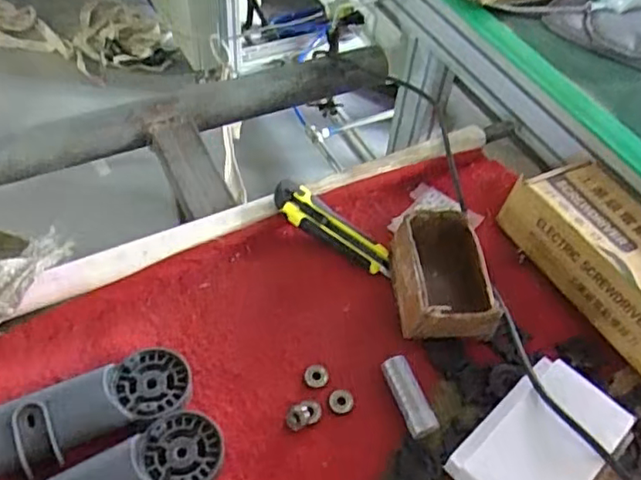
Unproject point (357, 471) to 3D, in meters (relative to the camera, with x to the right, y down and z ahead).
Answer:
(0.031, 0.194, 0.522)

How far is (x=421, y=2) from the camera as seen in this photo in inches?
35.61

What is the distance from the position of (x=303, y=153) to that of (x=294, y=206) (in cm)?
116.5

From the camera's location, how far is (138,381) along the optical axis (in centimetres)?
54.2

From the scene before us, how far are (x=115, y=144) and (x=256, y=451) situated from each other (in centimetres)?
44.6

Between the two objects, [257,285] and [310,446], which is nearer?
[310,446]

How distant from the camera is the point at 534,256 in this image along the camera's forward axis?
67.8 centimetres

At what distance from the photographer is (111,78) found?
1.929 meters

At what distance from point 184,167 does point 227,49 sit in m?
0.945

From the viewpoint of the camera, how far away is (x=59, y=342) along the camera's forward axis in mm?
586

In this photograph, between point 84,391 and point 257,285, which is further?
point 257,285

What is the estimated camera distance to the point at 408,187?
29.09 inches

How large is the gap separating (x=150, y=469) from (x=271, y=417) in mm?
109

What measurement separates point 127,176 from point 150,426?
1.309 meters

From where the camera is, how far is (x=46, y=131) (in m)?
0.740

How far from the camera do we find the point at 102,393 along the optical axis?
516 mm

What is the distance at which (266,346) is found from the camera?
1.941 feet

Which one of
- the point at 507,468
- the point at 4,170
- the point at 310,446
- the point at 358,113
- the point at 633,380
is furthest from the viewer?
the point at 358,113

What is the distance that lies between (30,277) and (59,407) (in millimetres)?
146

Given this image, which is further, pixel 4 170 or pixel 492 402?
pixel 4 170

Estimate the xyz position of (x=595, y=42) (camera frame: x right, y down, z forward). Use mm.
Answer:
(380, -273, 847)

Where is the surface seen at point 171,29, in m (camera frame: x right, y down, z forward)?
(-0.510, -0.718, 2.115)

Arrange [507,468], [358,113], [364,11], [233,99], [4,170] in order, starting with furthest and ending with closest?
[358,113] → [364,11] → [233,99] → [4,170] → [507,468]
